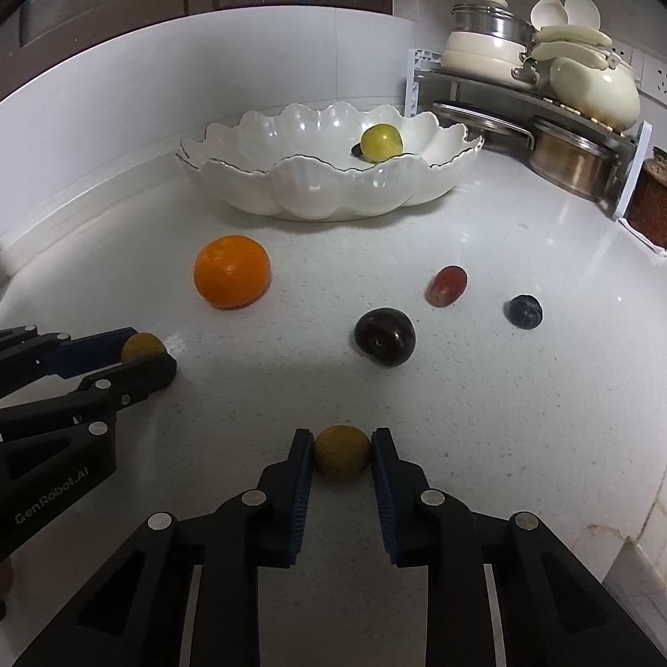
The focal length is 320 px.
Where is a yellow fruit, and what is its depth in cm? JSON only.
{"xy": [341, 454], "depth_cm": 11.0}
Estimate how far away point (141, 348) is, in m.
0.137
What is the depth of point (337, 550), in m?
0.102
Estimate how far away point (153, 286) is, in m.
0.197
